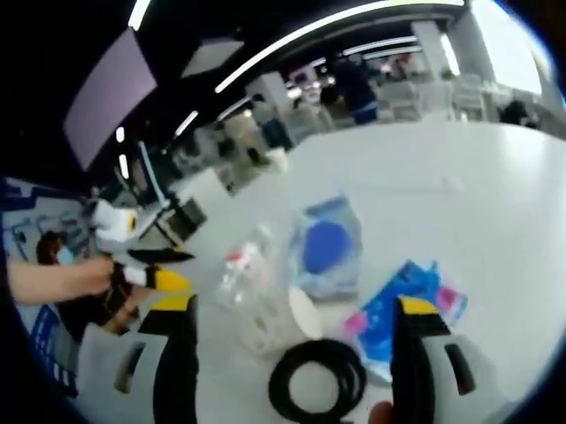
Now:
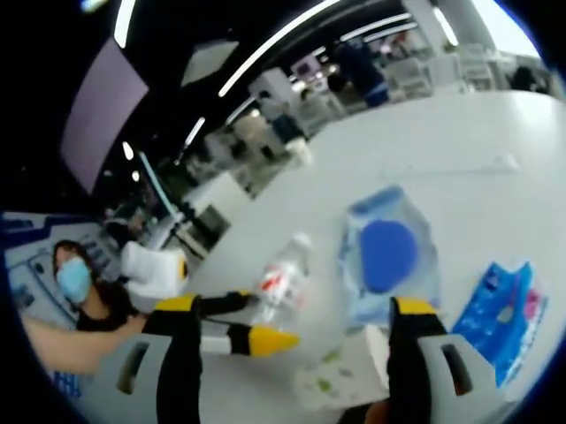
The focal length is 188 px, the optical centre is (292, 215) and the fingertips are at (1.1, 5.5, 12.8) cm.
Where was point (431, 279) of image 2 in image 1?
[353, 266]
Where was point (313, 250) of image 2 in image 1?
[272, 239]
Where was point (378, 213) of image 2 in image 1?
[326, 216]
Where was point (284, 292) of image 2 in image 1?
[243, 266]
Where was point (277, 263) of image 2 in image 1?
[241, 244]
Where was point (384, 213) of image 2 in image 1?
[330, 216]
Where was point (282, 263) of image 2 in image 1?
[245, 244]
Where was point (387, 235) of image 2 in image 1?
[328, 232]
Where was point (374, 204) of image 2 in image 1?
[325, 209]
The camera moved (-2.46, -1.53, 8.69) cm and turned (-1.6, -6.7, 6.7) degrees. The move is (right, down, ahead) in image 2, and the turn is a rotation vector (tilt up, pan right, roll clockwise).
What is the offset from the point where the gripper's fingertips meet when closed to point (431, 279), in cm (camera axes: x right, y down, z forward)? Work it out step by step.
Match in image 1: (353, 266)
Lens distortion: too large to triangulate
Depth by eye: about 15.0 cm
Right of the camera: about 14.6 cm
Down from the camera: about 6.7 cm
Offset = (right, down, depth) - fingertips = (14.6, 6.7, 15.0) - (1.1, 5.5, 12.8) = (13.5, 1.2, 2.2) cm
If I closed now, would that point be between the fingertips? no
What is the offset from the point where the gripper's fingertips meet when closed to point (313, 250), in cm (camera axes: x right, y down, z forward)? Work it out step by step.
Match in image 1: (272, 239)
Lens distortion: small
With the camera's turn undone = (272, 239) rotated by (1.6, 6.7, -6.7) degrees = (297, 234)
Parallax in x = 297 - 313 = -16 px
Pixels from centre = 297 - 292 = 5 px
Depth = (focal length * move right - pixels from centre * move ahead) / parallax = (188 * (-2.46) - 5 * 8.69) / (-16) = (-462.48 - 43.45) / (-16) = -505.93 / (-16) = 31.6 cm
Right of the camera = (x - centre x) * depth / focal length = (313 - 292) * 31.6 / 188 = 3.5 cm
Down from the camera = (y - centre y) * depth / focal length = (250 - 215) * 31.6 / 188 = 5.9 cm
Offset = (right, down, depth) - fingertips = (3.5, 5.9, 31.6) - (1.1, 5.5, 12.8) = (2.4, 0.4, 18.8) cm
If I closed now, would that point be between the fingertips? no
